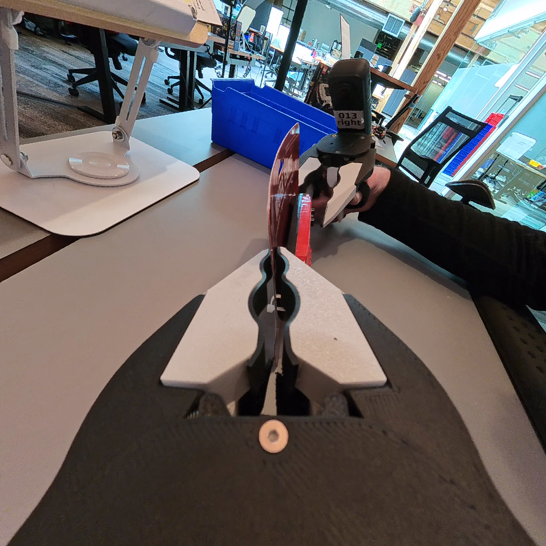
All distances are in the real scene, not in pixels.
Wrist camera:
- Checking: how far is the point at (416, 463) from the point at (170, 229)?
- ~0.29 meters.
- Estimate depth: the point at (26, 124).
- ~1.62 meters.
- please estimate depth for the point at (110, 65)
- ~2.67 meters.
